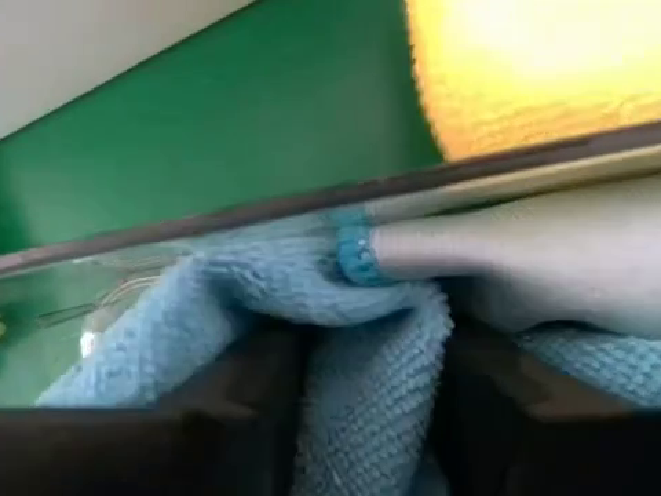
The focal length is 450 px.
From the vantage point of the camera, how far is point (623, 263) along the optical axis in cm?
7.5

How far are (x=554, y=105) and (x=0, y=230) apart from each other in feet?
0.55

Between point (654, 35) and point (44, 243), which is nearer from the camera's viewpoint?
point (654, 35)

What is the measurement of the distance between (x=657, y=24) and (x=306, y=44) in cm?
8.9

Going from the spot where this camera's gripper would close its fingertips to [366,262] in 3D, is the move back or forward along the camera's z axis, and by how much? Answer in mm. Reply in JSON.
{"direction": "back", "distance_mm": 30}

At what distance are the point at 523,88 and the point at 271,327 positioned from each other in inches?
2.38

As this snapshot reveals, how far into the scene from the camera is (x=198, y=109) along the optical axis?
137mm

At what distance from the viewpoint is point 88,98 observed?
0.461 feet

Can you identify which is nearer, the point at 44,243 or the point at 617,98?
the point at 617,98

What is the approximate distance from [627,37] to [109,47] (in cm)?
11.6

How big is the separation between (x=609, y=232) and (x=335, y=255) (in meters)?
0.05

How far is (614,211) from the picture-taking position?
75mm

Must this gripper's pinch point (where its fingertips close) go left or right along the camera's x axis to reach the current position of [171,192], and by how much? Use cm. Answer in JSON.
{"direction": "left", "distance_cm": 5.7}

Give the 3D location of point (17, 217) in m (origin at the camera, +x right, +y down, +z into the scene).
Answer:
(-0.106, -0.010, 0.147)

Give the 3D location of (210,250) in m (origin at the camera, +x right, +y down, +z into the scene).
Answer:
(-0.022, 0.000, 0.082)

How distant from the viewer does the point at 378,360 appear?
0.08 metres

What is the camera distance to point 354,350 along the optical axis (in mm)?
83

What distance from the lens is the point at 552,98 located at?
0.236ft

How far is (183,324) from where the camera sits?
75 millimetres

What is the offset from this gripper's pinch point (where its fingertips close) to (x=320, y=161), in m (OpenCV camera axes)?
(-0.010, -0.044, 0.024)

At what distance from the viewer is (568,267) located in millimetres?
75

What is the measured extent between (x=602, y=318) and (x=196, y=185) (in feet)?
0.37

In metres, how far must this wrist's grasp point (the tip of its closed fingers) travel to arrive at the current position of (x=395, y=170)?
0.05

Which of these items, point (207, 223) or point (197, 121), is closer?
point (207, 223)

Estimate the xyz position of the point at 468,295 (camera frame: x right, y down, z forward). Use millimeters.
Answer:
(26, 9, 85)
